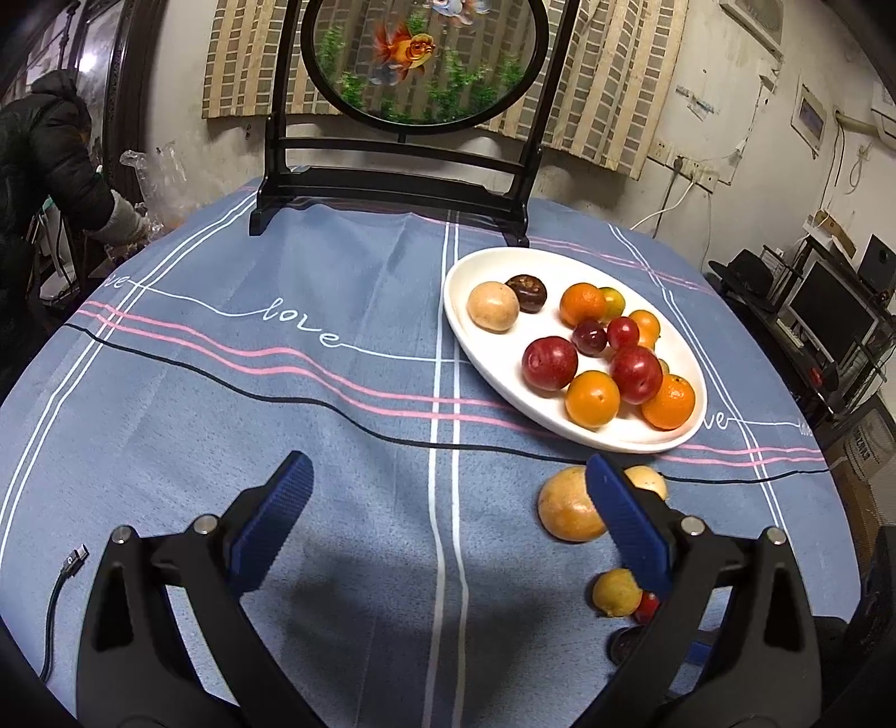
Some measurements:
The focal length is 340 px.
If someone looks at this photo as it is, which side, right or left, should they search for the yellow-green fruit located at column 617, row 592?
A) right
B) left
Answer: A)
Suppose a person claims the yellow-green fruit located at column 617, row 592 is farther from the lens than the dark fruit located at column 549, row 360. Is that person wrong or right?
A) right
B) wrong
Answer: B)
Would the dark fruit located at column 549, row 360 need a longer hook than the yellow-green fruit located at column 617, row 592 to pull it in to the camera?
A) no
B) yes
Answer: B)
